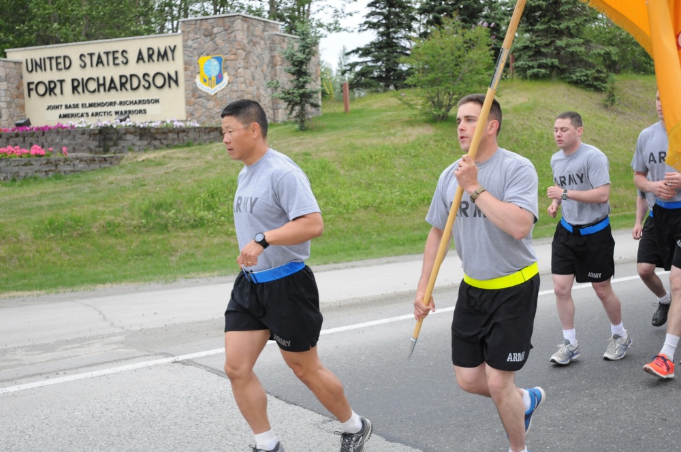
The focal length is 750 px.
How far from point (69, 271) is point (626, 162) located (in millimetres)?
15559

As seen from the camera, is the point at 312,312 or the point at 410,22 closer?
the point at 312,312

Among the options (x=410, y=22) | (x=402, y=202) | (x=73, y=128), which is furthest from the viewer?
(x=410, y=22)

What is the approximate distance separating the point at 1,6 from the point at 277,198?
1514 inches

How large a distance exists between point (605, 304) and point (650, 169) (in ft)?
4.11

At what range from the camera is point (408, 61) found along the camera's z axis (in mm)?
20594

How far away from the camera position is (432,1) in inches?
1273

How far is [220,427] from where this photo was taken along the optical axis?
501 centimetres

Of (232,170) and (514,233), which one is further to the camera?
(232,170)

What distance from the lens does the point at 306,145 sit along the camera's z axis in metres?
18.9

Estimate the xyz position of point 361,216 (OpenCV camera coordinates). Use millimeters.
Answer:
(440, -189, 15297)

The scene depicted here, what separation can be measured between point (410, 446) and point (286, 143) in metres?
15.1

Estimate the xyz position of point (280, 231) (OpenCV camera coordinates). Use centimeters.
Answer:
(-33, 3, 406)

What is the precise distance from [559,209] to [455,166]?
44.6ft

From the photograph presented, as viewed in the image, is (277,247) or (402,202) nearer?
(277,247)

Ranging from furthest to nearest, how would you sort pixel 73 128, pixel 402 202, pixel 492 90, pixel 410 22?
pixel 410 22
pixel 73 128
pixel 402 202
pixel 492 90

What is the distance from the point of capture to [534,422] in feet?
16.5

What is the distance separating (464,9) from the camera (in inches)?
1266

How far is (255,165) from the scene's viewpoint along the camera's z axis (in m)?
4.42

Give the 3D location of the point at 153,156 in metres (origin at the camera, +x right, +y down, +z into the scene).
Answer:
(-4.85, -1.81, 19.34)

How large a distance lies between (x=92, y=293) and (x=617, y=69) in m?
29.2

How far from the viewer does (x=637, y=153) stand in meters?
6.66

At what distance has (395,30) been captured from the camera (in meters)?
35.8
